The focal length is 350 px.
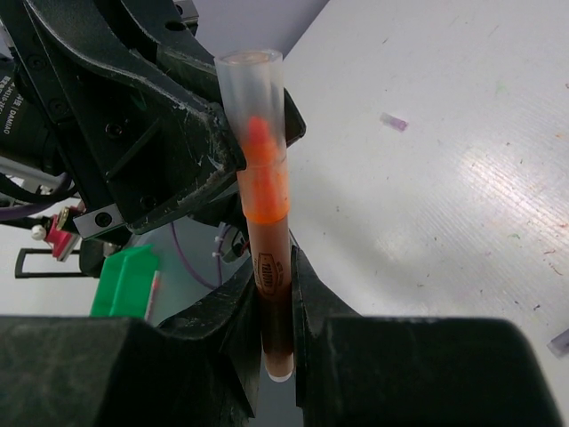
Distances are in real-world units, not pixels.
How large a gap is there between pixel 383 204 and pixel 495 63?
0.212 metres

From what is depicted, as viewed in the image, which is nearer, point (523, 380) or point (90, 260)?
point (523, 380)

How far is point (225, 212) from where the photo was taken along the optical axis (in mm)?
542

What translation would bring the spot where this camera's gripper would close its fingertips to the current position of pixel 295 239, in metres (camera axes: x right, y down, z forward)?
(0.012, 0.025, 0.396)

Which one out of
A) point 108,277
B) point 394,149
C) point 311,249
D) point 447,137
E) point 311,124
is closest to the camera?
point 447,137

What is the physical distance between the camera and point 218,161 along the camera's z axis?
75mm

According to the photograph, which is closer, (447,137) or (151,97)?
(151,97)

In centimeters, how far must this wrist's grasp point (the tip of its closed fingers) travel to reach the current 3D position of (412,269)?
29.6

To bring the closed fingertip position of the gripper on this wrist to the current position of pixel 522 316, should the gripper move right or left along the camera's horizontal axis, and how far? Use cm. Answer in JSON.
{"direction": "right", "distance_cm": 21.6}

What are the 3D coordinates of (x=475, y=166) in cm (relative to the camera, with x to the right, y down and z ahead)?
(20.6, -5.0, 39.0)

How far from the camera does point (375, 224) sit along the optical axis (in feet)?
1.494

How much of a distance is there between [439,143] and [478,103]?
62 mm

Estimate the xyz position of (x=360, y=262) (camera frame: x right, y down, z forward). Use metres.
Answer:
(0.089, 0.066, 0.453)

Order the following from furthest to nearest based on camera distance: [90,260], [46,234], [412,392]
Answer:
[90,260]
[46,234]
[412,392]

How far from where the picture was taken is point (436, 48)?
1.563 feet

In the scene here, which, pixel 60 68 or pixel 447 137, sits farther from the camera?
pixel 447 137

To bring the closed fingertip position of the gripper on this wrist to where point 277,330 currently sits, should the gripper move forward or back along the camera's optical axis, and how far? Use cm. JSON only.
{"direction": "back", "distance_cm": 3.6}

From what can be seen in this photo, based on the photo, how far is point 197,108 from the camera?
75 mm

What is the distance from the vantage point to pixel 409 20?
1.730 ft

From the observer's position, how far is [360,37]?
592mm

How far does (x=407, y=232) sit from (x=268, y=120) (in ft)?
1.239

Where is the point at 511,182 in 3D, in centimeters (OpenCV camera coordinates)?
(22.8, -3.0, 35.8)

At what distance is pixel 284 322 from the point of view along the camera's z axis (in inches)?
4.41

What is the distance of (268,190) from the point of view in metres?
0.086

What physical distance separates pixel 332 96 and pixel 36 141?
486mm

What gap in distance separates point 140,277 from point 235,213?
35.6 centimetres

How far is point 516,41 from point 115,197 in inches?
18.42
